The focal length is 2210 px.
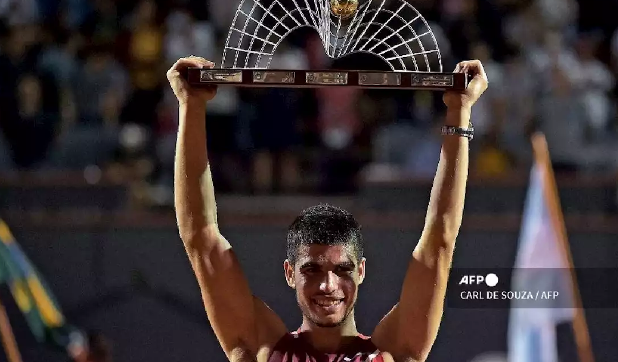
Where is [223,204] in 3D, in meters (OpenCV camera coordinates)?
(-0.54, 0.15, 14.05)

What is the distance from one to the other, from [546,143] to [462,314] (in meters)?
1.82

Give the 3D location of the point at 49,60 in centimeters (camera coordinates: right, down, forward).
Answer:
(-184, -85, 1568)

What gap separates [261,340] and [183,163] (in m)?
0.57

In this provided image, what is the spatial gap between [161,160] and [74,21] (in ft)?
8.18

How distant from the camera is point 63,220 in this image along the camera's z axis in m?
13.4

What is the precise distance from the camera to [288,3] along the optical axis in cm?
1428

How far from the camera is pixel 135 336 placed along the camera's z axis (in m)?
13.2

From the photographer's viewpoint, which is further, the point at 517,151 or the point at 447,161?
the point at 517,151

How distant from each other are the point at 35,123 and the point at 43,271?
179 centimetres

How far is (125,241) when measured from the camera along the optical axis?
13.3 m

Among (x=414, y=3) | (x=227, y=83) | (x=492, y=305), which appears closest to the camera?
(x=227, y=83)

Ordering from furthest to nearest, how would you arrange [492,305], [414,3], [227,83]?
[414,3] > [492,305] > [227,83]

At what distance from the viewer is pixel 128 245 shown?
1329 centimetres

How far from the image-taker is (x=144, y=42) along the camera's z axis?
16287 millimetres

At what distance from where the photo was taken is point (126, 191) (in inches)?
533

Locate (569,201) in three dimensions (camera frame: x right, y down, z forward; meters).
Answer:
(1.56, 0.12, 13.23)

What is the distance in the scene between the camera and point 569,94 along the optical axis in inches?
589

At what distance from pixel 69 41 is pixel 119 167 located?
6.88 feet

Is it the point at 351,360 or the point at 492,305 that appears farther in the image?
the point at 492,305

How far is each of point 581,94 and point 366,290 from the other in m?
2.92

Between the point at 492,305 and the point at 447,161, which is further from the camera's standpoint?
the point at 492,305

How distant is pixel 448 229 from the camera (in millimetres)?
6162
